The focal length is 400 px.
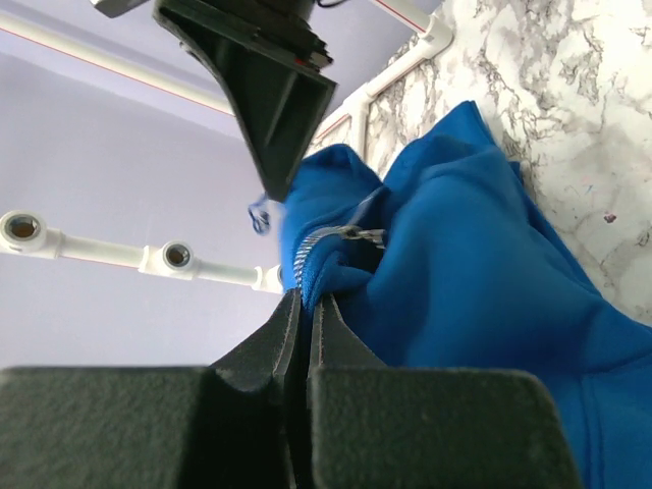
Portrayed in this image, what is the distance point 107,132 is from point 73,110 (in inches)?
2.64

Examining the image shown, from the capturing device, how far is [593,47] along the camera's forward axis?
406mm

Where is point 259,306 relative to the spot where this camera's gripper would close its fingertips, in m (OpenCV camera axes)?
(-0.136, 0.097, 0.664)

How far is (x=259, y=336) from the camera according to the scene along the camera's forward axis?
0.324ft

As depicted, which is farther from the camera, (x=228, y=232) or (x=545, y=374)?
(x=228, y=232)

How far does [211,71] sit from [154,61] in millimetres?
648

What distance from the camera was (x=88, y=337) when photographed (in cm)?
61.8

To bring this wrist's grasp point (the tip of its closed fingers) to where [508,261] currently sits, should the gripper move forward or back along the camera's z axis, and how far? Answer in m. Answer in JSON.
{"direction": "forward", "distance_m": 0.051}

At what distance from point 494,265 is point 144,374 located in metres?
0.184

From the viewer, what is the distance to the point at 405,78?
0.668 meters

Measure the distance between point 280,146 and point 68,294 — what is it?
1.831ft

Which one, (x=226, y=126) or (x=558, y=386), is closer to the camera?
(x=558, y=386)

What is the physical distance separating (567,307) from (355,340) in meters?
0.208

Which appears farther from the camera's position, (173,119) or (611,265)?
(173,119)

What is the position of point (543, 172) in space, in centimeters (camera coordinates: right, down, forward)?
(22.8, -8.2, 42.2)

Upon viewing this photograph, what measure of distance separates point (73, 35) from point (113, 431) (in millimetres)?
867

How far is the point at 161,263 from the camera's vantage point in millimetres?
464

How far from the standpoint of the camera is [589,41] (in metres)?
0.411

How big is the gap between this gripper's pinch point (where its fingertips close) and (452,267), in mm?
68

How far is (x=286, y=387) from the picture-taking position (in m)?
0.077

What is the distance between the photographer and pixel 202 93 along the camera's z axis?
778 millimetres

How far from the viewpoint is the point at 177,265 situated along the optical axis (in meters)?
0.469

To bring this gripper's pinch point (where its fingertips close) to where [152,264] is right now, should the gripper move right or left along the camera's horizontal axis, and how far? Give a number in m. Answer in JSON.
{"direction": "left", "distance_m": 0.203}

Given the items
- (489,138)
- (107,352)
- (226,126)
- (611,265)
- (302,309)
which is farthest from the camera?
(226,126)

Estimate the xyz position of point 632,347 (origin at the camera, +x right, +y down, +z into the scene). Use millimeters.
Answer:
(196, 64, 256)

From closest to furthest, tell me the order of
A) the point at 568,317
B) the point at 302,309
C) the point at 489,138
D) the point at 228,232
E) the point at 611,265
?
the point at 302,309, the point at 568,317, the point at 611,265, the point at 489,138, the point at 228,232

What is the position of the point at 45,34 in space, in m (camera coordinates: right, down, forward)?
(-0.463, -0.351, 0.644)
